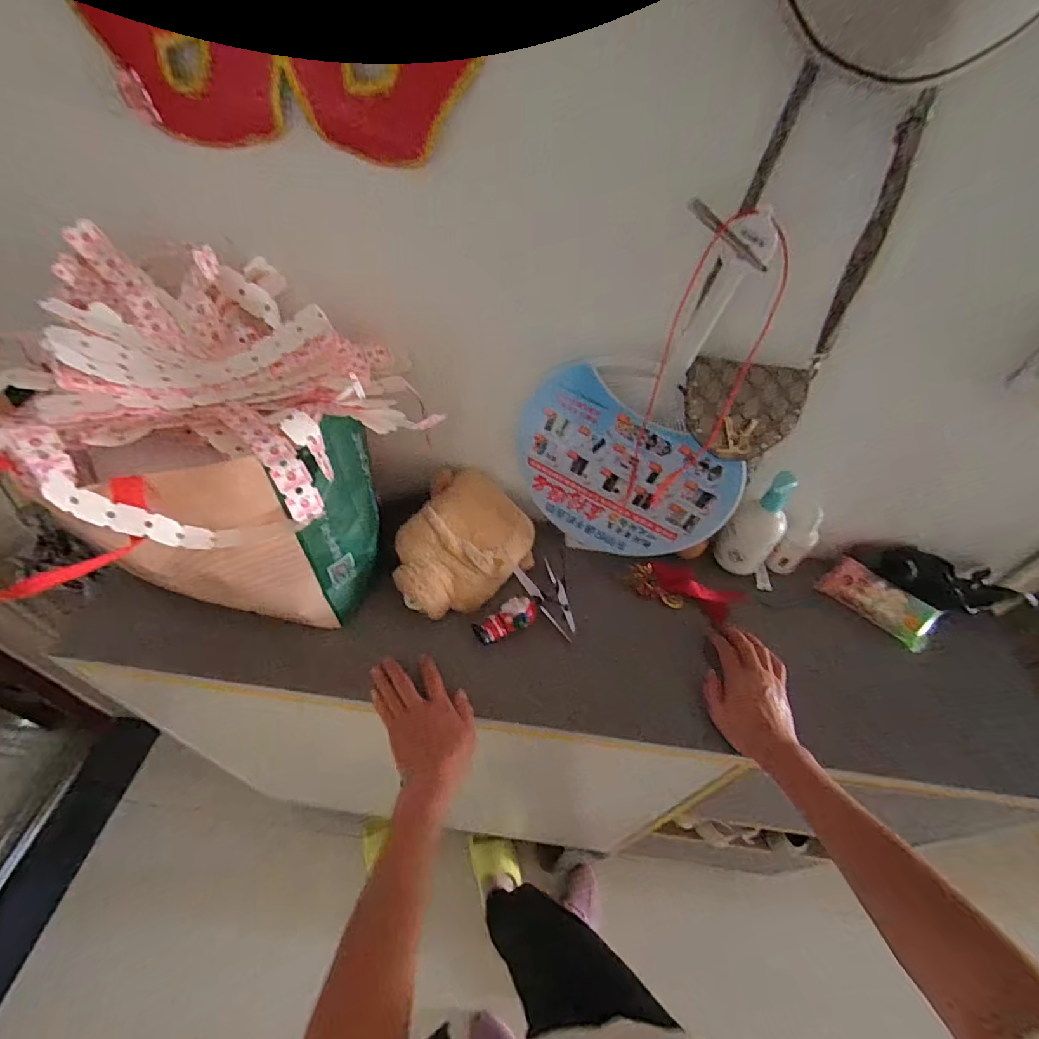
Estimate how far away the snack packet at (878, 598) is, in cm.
64.9
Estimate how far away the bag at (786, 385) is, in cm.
41.5
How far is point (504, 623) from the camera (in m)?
0.581
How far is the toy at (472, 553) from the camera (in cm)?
63.5
